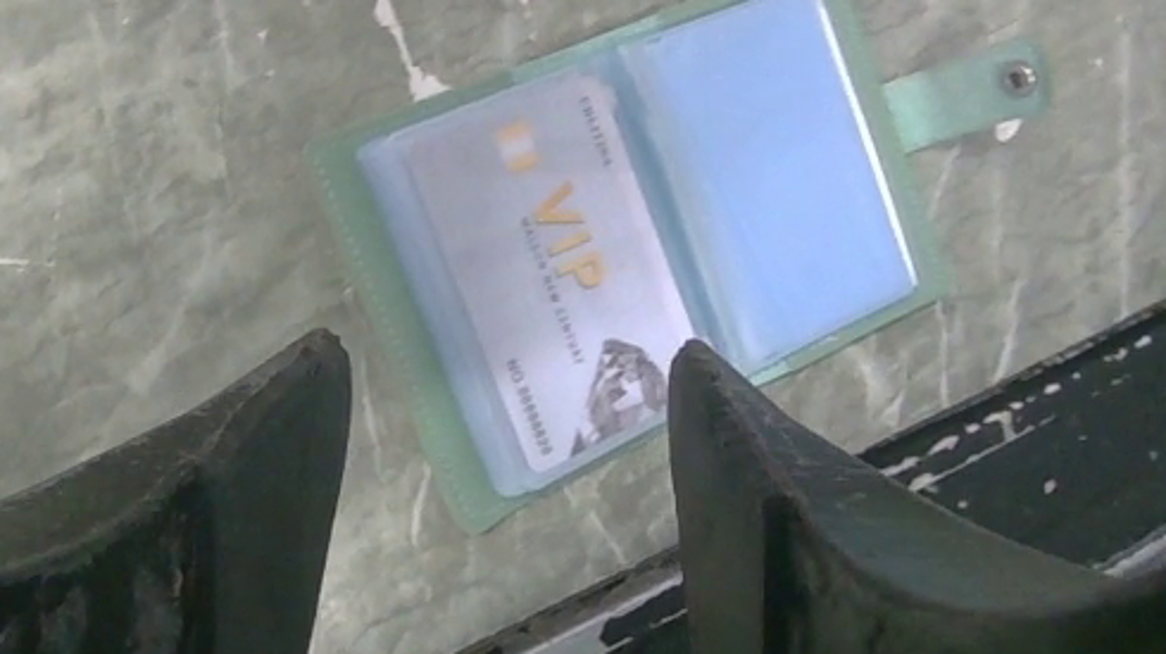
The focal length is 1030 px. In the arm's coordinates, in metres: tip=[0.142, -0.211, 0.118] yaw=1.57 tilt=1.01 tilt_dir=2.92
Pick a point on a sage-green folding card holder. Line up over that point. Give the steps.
Sage-green folding card holder: at (638, 198)
Where the gripper would land: (379, 339)
Error right in the picture ≈ 0.064 m
Error up in the picture ≈ 0.037 m
Picture right, in the arm's axes = (cos(yaw), sin(yaw)) = (cos(1.57), sin(1.57)) = (0.001, 1.000)
Picture up, in the arm's axes = (-sin(yaw), cos(yaw)) = (-1.000, 0.001)
Move = error right × picture right + error up × picture up = 0.064 × (0.001, 1.000) + 0.037 × (-1.000, 0.001) = (-0.037, 0.064) m
Target = tip + move = (0.142, -0.211) + (-0.037, 0.064) = (0.105, -0.147) m
Length of the move = √((-0.037)² + 0.064²) = 0.074 m
Lined up to begin with (within 0.02 m)? 0.074 ≥ 0.02, so no
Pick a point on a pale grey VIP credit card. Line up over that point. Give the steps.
Pale grey VIP credit card: at (519, 167)
Where the gripper would land: (379, 339)
Error right in the picture ≈ 0.031 m
Error up in the picture ≈ 0.043 m
Picture right, in the arm's axes = (cos(yaw), sin(yaw)) = (cos(1.57), sin(1.57)) = (0.001, 1.000)
Picture up, in the arm's axes = (-sin(yaw), cos(yaw)) = (-1.000, 0.001)
Move = error right × picture right + error up × picture up = 0.031 × (0.001, 1.000) + 0.043 × (-1.000, 0.001) = (-0.043, 0.031) m
Target = tip + move = (0.142, -0.211) + (-0.043, 0.031) = (0.099, -0.180) m
Length of the move = √((-0.043)² + 0.031²) = 0.053 m
Lined up to begin with (within 0.02 m)? 0.053 ≥ 0.02, so no
